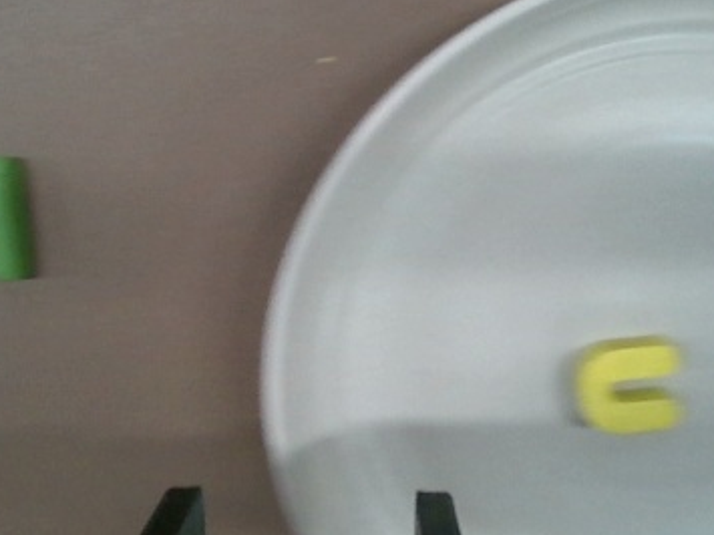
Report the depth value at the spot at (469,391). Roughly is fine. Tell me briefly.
The depth is 0.20 metres.
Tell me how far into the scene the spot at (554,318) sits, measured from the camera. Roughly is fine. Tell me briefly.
0.20 metres, roughly.
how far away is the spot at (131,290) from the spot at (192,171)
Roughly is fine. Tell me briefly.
I get 0.04 metres.
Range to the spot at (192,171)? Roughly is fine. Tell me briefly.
I'd say 0.20 metres.
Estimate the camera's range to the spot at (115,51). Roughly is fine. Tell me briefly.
I'd estimate 0.19 metres.
